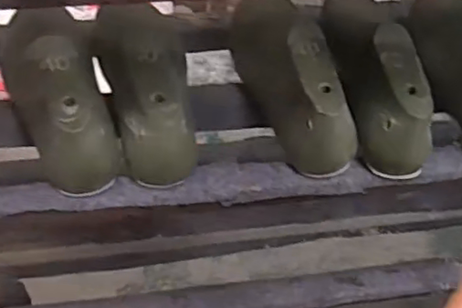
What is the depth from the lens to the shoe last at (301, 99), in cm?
57.4
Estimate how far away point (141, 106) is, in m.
0.53
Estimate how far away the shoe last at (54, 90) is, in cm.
54.4
